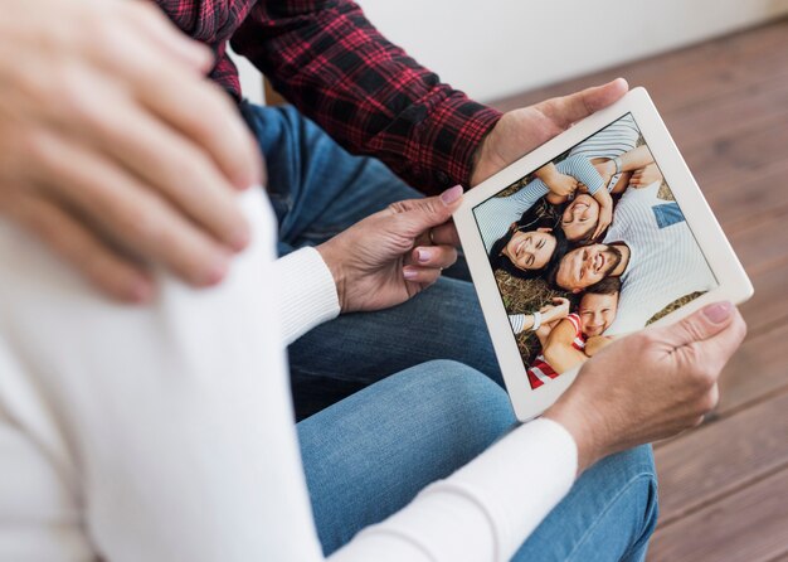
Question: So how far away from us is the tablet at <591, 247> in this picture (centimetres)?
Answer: about 103.1 cm

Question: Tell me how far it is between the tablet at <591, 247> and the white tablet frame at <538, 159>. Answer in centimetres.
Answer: about 10.6 cm

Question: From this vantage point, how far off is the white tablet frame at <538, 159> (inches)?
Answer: about 43.0 in

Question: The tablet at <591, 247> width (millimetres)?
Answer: about 188 mm

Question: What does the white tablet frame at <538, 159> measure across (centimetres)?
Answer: about 17.9 cm

